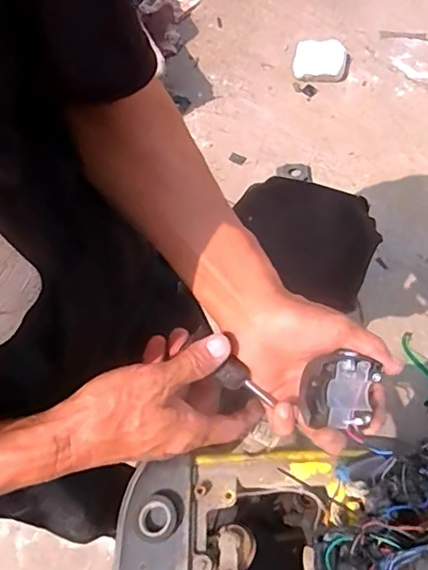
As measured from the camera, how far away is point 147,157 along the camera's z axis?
0.41m

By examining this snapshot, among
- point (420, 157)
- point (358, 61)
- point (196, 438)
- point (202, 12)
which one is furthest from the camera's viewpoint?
point (202, 12)

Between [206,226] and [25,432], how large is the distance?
0.617 feet

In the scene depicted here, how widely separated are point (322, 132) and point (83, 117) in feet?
4.48

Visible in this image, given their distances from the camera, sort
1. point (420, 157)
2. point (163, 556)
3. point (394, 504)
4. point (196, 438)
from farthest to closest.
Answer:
point (420, 157) > point (163, 556) > point (394, 504) > point (196, 438)

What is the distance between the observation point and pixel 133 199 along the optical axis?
0.42m

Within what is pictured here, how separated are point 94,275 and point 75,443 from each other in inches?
5.85

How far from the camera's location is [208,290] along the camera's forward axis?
16.54 inches

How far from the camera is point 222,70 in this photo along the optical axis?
177.7cm

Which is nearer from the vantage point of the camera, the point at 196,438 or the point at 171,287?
the point at 196,438

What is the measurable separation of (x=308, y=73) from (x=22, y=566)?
1.57 m

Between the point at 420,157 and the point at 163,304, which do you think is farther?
the point at 420,157

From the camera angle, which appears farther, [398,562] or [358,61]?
[358,61]

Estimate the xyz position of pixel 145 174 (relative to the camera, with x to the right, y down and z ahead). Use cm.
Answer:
(-5.1, -8.5, 40.8)

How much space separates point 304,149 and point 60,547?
4.023 feet

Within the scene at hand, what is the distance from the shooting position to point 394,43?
5.596 ft

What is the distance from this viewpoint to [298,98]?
1.69 metres

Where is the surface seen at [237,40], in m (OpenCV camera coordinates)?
(0.085, -0.850, 1.795)

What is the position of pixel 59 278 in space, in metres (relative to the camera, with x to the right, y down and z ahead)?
(-0.114, -0.006, 0.411)

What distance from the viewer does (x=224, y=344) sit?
410 mm

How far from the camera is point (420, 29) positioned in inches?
67.18

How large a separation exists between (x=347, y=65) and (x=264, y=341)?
1545mm

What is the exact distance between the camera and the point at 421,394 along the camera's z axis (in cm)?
124.1
